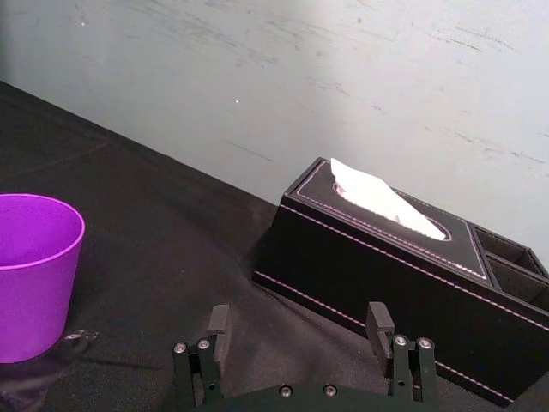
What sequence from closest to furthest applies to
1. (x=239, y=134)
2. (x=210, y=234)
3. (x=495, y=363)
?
(x=495, y=363), (x=210, y=234), (x=239, y=134)

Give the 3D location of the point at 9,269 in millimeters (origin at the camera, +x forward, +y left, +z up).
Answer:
(150, 120, -26)

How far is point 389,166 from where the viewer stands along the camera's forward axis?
62.7cm

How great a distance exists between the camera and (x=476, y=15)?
0.50 metres

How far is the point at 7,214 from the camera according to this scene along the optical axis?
0.20m

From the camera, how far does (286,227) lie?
0.28m

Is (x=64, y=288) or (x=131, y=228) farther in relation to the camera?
(x=131, y=228)

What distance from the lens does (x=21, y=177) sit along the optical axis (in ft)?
1.10

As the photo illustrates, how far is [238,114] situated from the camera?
689mm

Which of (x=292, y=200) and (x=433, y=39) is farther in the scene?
(x=433, y=39)

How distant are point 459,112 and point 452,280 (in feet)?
1.36

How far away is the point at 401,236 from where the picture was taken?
0.890ft

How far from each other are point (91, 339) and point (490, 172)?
62.1cm

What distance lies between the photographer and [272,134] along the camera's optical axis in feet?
2.23

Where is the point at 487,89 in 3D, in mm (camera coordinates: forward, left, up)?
(532, -334, 194)

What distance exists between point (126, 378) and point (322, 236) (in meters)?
0.17

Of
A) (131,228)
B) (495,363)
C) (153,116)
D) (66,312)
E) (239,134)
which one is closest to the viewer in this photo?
(66,312)

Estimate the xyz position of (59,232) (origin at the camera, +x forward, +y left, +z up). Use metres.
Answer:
(0.206, 0.134, -0.013)

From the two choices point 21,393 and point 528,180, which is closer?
point 21,393

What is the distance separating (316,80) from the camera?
24.18 inches

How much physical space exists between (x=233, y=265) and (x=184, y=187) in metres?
0.14

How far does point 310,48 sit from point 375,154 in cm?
22.3

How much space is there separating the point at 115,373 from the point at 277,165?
54.3 cm
